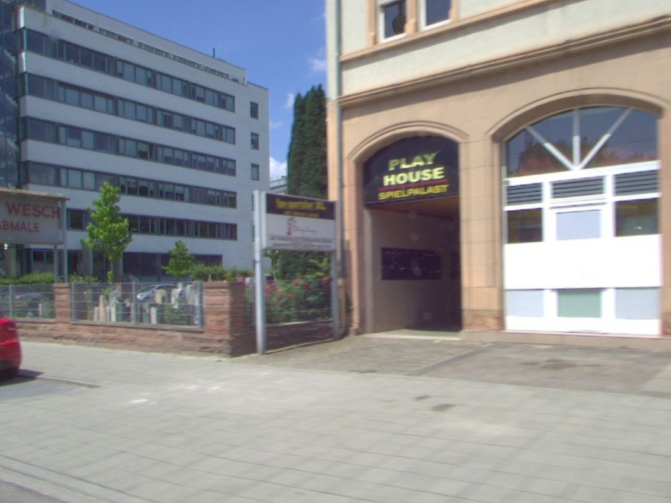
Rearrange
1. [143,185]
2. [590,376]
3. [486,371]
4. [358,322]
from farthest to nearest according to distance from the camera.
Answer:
[143,185]
[358,322]
[486,371]
[590,376]

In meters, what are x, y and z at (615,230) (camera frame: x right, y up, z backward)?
(4.66, 0.34, -10.13)

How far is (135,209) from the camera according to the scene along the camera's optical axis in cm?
5360

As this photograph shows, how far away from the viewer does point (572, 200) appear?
34.8 ft

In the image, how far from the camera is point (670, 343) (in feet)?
30.0

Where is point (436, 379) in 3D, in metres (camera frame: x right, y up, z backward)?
(1.36, -1.66, -8.20)

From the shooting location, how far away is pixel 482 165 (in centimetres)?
1138

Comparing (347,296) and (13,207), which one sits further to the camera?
(13,207)

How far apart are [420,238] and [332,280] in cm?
304

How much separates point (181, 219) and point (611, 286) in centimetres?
5098

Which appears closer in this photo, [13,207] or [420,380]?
[420,380]

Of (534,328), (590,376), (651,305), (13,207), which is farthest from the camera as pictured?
(13,207)

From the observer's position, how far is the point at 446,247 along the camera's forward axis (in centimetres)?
1602

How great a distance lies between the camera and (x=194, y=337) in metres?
11.7

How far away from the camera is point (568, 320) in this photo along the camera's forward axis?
34.8ft

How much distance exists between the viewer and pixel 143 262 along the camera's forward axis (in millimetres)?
54085

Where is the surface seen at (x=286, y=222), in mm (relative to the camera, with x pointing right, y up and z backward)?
(-924, 514, -11843)

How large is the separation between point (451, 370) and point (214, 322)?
15.5 feet

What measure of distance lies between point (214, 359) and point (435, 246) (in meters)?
6.71

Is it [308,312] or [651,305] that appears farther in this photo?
[308,312]

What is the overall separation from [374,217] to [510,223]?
10.5ft

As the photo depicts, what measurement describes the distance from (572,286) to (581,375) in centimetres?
301

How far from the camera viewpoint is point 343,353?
442 inches
